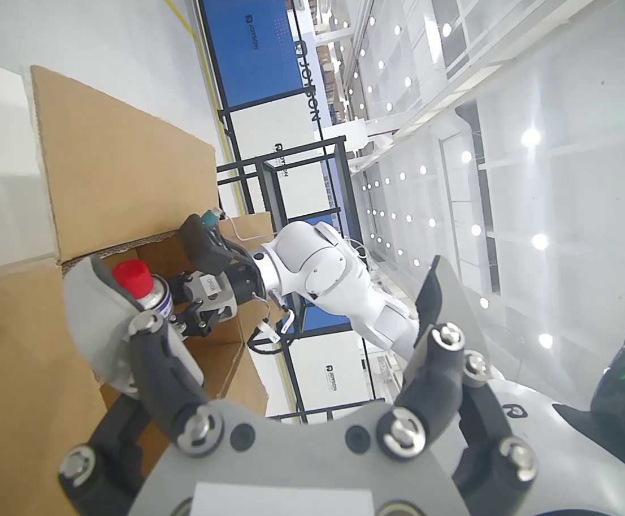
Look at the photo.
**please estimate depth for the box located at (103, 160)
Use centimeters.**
18.3 centimeters.

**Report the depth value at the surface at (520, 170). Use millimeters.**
3809 millimeters.

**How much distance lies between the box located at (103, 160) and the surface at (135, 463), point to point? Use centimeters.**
19.8 centimeters.

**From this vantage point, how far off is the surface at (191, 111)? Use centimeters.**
226.2 centimeters.

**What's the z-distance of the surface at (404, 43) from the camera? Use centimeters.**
468.2 centimeters.

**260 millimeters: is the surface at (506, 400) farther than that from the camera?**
Yes.

